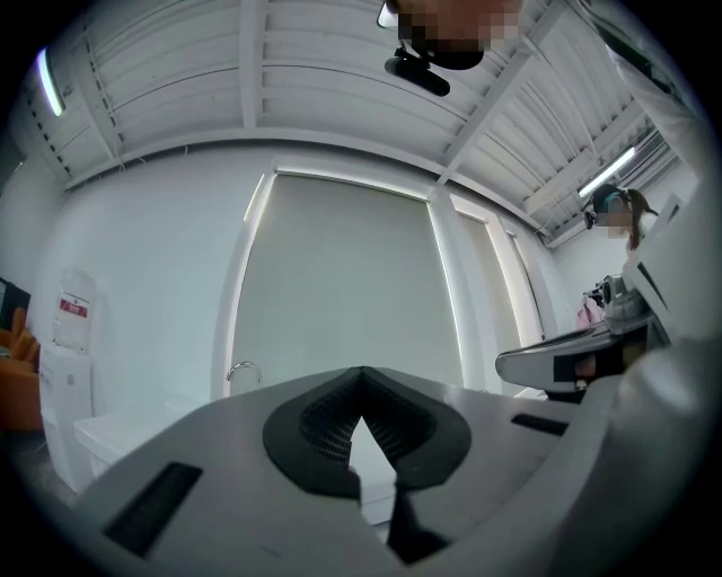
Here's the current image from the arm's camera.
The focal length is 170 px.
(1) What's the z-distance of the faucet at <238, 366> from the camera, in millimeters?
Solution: I'd say 530 mm.
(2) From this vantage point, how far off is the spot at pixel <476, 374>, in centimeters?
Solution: Its depth is about 99.0 cm.
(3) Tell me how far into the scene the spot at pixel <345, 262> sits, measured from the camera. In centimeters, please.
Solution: Somewhere near 114.3 cm.
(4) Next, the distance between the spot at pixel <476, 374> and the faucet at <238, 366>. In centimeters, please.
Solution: That's roughly 139.9 cm.
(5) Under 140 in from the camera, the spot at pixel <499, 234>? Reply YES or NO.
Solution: YES
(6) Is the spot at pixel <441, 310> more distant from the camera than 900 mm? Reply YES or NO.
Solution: YES
